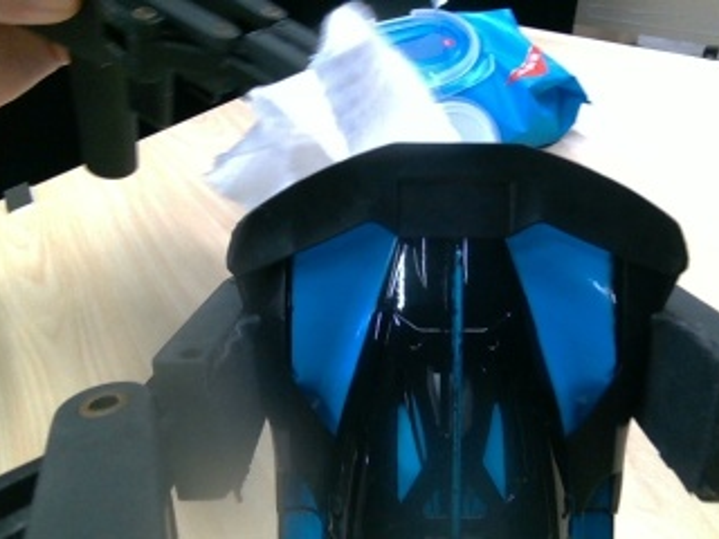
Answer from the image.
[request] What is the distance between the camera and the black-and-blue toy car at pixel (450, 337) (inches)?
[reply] Depth: 3.1in.
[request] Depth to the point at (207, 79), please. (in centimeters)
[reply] The point at (207, 79) sits about 16.3cm away.
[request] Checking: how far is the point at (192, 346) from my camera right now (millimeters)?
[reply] Close to 69mm.
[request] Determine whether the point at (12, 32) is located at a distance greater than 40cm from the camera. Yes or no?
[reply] no
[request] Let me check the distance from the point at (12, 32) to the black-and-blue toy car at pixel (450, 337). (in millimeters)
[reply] About 222mm apart.
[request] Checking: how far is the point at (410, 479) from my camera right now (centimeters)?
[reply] The depth is 8.1cm.
